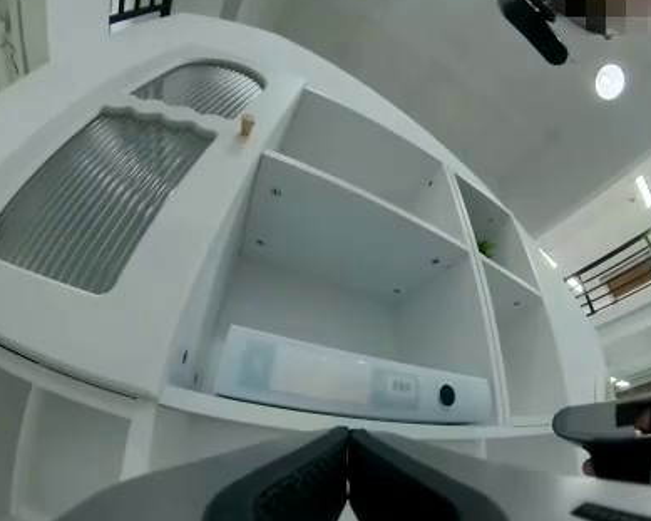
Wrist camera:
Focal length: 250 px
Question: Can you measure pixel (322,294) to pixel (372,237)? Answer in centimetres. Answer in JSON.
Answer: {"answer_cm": 17.3}

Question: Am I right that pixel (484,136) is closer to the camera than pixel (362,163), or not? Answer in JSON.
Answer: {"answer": false}

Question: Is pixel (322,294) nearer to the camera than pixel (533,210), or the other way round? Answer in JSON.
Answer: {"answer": "pixel (322,294)"}

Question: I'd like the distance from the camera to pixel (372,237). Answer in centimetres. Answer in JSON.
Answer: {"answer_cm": 43.2}

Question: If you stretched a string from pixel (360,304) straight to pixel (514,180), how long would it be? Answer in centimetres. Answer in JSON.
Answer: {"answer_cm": 421.4}

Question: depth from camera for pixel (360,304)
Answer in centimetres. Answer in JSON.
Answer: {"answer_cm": 55.6}

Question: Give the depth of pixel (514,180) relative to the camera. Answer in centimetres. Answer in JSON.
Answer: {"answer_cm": 334.6}

